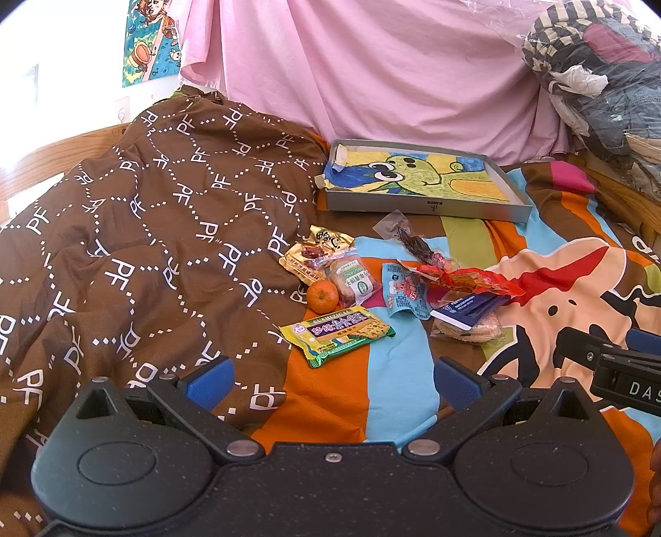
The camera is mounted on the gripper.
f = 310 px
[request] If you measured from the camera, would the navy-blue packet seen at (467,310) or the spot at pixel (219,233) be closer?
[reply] The navy-blue packet seen at (467,310).
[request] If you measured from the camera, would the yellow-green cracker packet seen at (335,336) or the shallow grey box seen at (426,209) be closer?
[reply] The yellow-green cracker packet.
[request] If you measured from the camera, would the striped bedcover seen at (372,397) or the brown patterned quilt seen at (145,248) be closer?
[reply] The striped bedcover.
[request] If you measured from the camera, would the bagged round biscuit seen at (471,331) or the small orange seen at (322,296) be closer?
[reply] The bagged round biscuit.
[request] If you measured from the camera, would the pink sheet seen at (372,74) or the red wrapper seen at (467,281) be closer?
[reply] The red wrapper.
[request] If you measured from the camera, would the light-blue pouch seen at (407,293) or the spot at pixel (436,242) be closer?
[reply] The light-blue pouch seen at (407,293).
